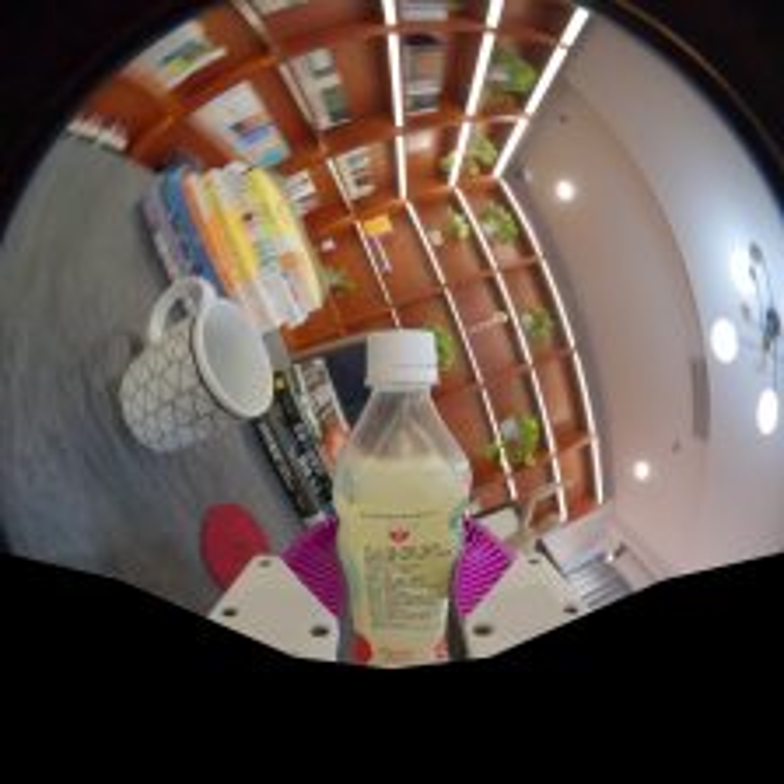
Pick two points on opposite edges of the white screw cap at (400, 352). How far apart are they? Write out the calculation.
Physical size ≈ 2.1 cm
Edges: (400, 330), (400, 390)
Size in the image = 390 − 330 = 60 px
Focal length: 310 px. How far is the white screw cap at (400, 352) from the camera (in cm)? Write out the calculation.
Depth = focal length × physical size / size in the image = 310 × 2.1 / 60 = 10.8 cm
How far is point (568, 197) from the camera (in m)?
1.635
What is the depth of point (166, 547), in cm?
13.8
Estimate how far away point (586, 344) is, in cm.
230.5
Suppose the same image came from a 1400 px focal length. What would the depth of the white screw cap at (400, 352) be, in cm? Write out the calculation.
Depth = focal length × physical size / size in the image = 1400 × 2.1 / 60 = 49.0 cm
